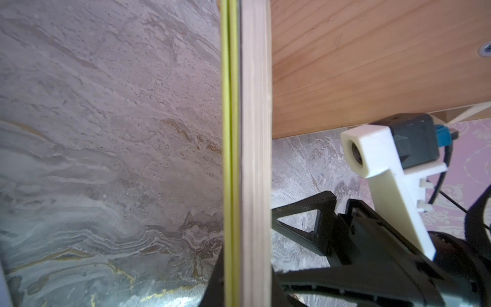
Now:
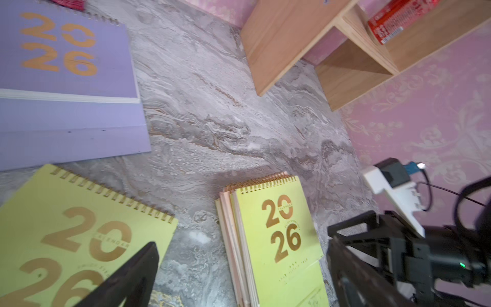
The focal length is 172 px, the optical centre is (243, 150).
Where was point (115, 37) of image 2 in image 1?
out of view
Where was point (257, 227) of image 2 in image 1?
out of view
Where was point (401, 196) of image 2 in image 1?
moved
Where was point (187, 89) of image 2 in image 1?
[147, 167]
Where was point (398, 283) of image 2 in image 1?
out of view
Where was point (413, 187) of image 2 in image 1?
moved
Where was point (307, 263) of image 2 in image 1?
out of view
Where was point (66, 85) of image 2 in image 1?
out of view
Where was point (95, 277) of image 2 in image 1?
out of view
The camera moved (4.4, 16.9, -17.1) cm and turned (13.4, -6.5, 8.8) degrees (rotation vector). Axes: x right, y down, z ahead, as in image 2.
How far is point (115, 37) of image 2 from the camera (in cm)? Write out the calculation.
Match in image 1: out of view, so can't triangulate
Depth by eye ~ 26.7 cm
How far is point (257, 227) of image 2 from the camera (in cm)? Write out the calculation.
Match in image 1: out of view, so can't triangulate
Depth by eye ~ 23.9 cm
